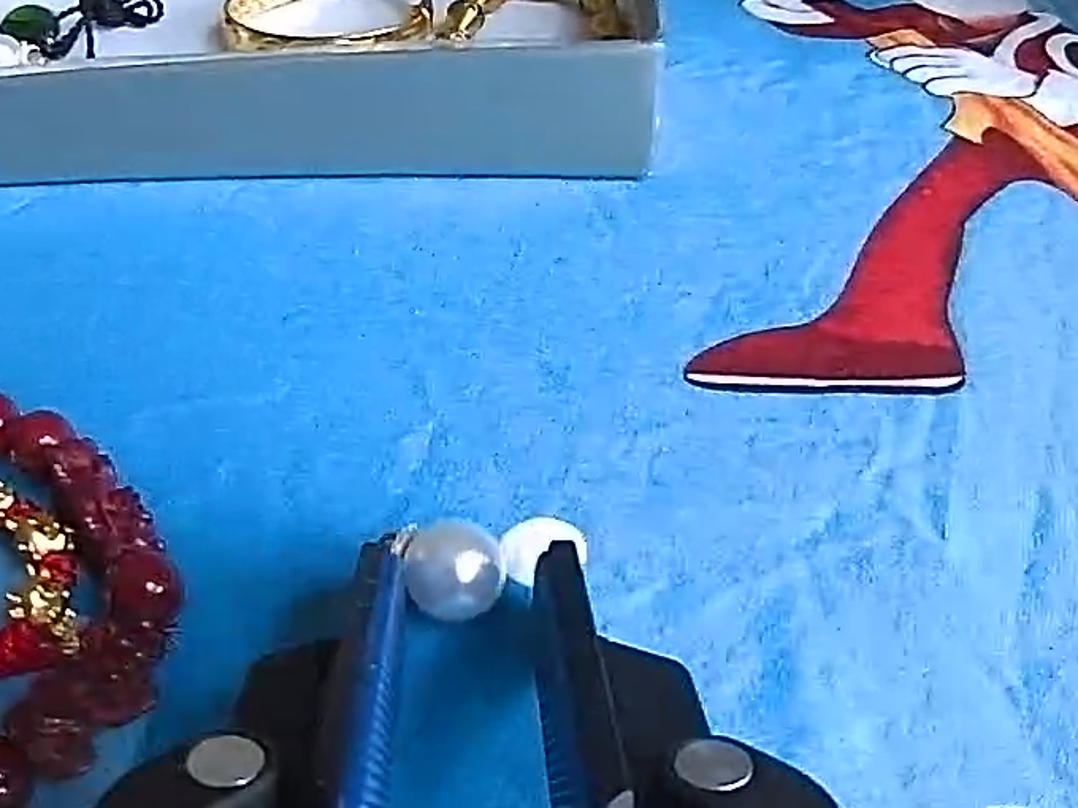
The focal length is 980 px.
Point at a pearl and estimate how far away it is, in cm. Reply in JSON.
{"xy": [455, 563], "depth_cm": 12.8}
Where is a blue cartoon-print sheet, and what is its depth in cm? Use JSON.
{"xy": [1001, 390], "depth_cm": 15.9}
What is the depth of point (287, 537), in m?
0.145
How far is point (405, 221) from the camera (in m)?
0.204
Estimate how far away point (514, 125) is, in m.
0.203
